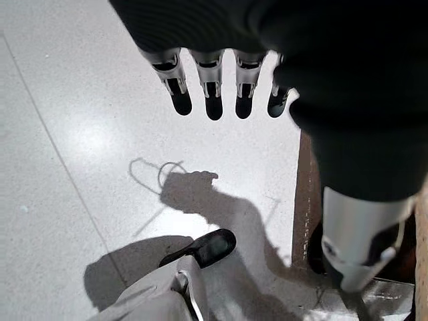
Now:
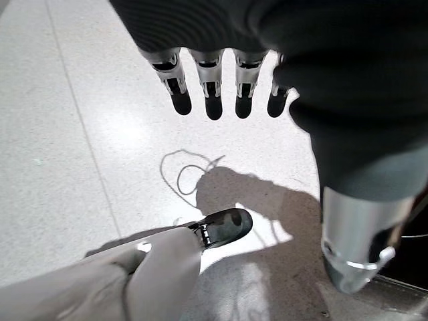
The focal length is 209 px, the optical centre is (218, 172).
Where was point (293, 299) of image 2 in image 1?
[274, 300]
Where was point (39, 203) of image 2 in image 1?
[33, 250]
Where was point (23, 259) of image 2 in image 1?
[25, 304]
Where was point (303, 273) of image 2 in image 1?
[281, 277]
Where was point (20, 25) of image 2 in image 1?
out of view
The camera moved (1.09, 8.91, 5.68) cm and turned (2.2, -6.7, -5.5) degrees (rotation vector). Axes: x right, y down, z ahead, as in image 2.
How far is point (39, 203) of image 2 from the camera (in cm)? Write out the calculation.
Same point in image 1: (33, 250)
Lens distortion: small
Without the rotation = (33, 250) rotated by (-2.2, 6.7, 5.5) degrees = (64, 236)
Parallax in y = 236 − 203 = 33 px
Pixels from centre = 236 − 172 = 64 px
Depth = (focal length × move down − pixels from centre × move ahead) / parallax = (209 × 8.91 − 64 × 5.68) / 33 = (1862.19 − 363.52) / 33 = 1498.67 / 33 = 45.4 cm
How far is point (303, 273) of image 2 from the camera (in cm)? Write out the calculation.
Same point in image 1: (281, 277)
Lens distortion: small
Without the rotation = (281, 277) rotated by (-2.2, 6.7, 5.5) degrees = (299, 299)
Parallax in y = 299 − 273 = 26 px
Pixels from centre = 299 − 172 = 127 px
Depth = (focal length × move down − pixels from centre × move ahead) / parallax = (209 × 8.91 − 127 × 5.68) / 26 = (1862.19 − 721.36) / 26 = 1140.83 / 26 = 43.9 cm
